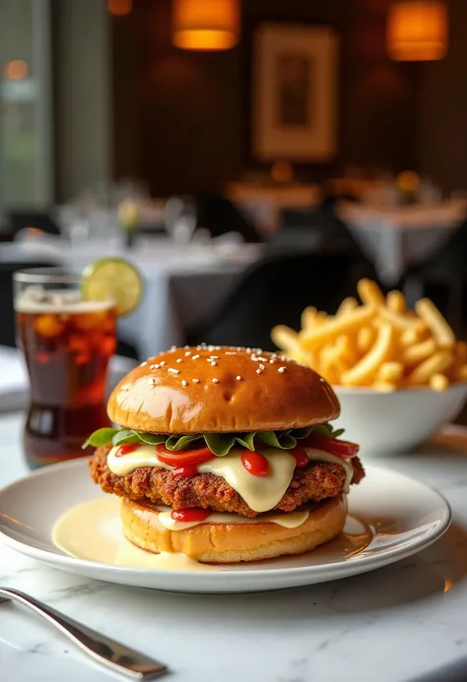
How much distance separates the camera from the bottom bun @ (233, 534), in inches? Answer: 30.4 in
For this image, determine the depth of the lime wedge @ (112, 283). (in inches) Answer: 39.9 in
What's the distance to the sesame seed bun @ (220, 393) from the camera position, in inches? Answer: 31.2 in
